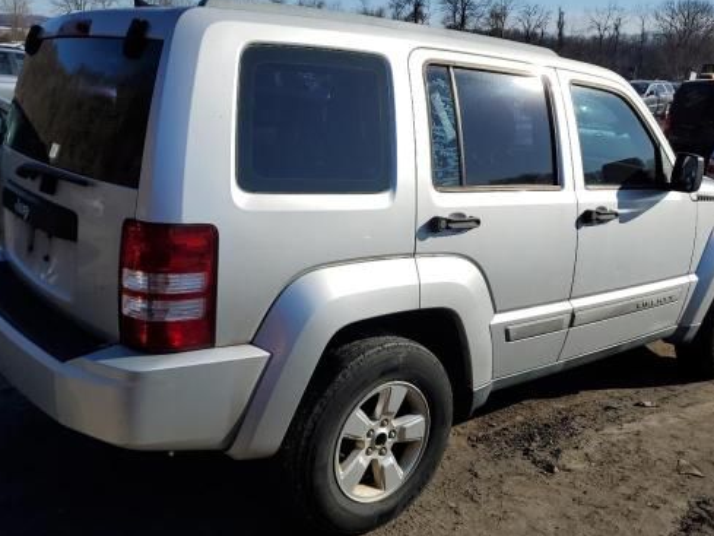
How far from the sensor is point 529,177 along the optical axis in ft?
11.5

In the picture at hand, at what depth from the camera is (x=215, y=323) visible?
256cm

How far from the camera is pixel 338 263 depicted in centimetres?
278

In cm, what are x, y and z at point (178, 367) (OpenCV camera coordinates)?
(-56, 31, 250)

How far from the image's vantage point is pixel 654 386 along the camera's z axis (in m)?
4.84

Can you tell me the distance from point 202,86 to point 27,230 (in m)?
1.19

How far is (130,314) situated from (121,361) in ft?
0.49

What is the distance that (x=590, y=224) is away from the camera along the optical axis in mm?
3706

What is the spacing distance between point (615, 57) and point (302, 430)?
71.8 metres

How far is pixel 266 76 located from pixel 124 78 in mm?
480

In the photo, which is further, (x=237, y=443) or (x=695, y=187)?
(x=695, y=187)

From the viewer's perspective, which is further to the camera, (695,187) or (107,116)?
(695,187)

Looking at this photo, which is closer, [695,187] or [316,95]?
[316,95]

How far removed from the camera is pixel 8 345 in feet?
9.65

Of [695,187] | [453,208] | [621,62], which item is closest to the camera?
[453,208]

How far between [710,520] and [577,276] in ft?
3.88

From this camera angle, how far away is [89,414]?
2558mm

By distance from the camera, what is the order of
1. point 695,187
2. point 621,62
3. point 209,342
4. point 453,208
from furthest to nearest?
point 621,62 → point 695,187 → point 453,208 → point 209,342

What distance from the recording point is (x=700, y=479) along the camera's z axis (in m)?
3.67

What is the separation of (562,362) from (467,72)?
1.50 meters

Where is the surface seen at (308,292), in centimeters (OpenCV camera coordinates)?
(-16, 8, 268)

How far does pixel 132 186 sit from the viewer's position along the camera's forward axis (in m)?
2.53

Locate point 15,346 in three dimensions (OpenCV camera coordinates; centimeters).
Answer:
(-123, 28, 288)
